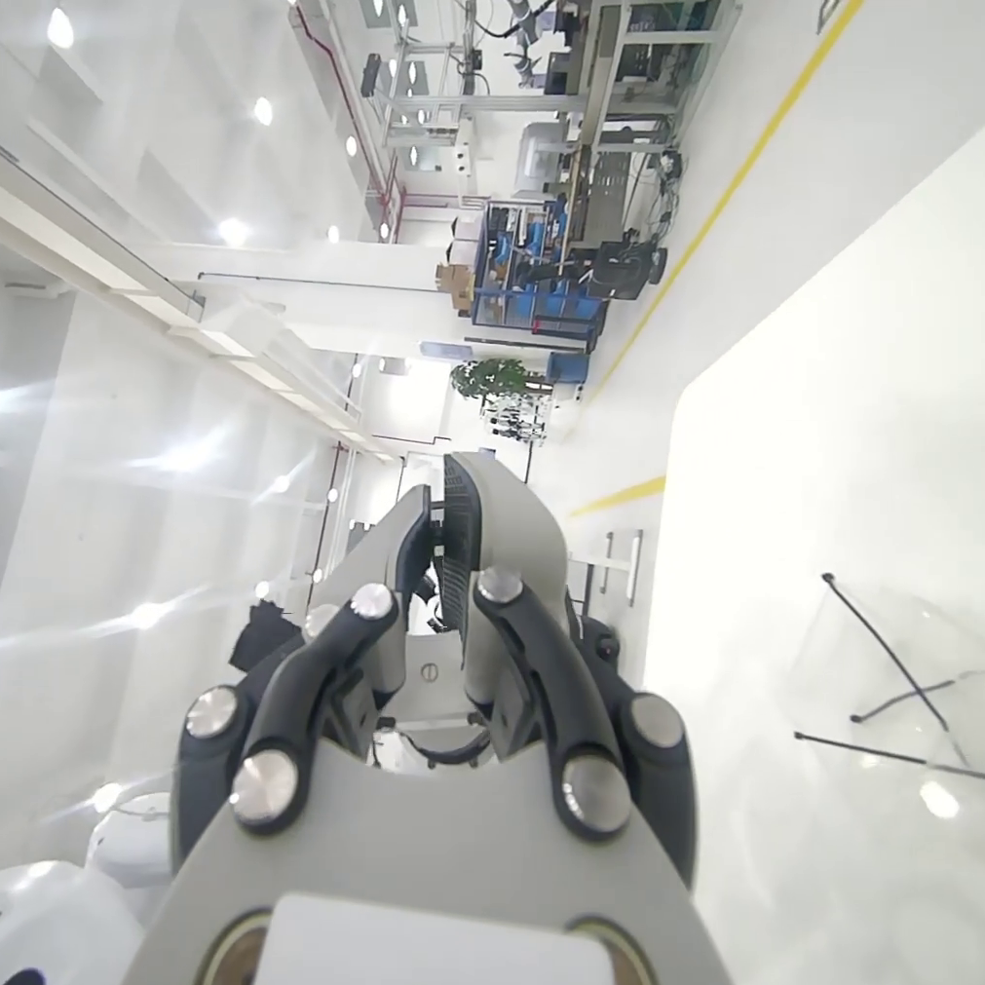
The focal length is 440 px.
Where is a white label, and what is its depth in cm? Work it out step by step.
Location: (338, 963)
Opposite edges: (261, 961), (609, 961)
Span in pixels = 609 - 261 = 348 px
Actual span: about 3.7 cm
Depth = focal length * actual span / span in pixels = 440 * 3.7 / 348 = 4.7 cm
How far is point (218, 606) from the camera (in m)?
5.741
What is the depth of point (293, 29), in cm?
535.3
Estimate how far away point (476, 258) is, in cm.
459.8
